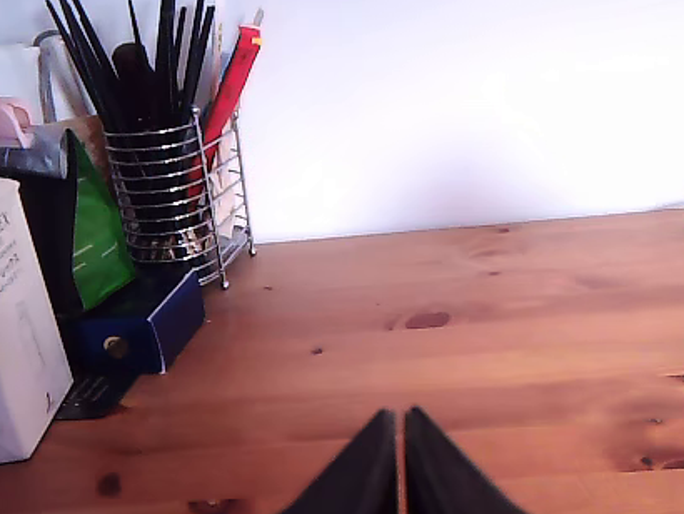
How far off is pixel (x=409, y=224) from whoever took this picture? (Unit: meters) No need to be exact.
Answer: about 0.80 m
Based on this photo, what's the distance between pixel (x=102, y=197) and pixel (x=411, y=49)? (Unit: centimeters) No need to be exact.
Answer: about 33 cm
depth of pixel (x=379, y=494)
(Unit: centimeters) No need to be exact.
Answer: about 10 cm
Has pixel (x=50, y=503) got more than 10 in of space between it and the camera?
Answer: yep
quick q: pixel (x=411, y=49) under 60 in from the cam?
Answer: yep
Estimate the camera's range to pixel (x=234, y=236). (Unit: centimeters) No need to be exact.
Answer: about 80 cm
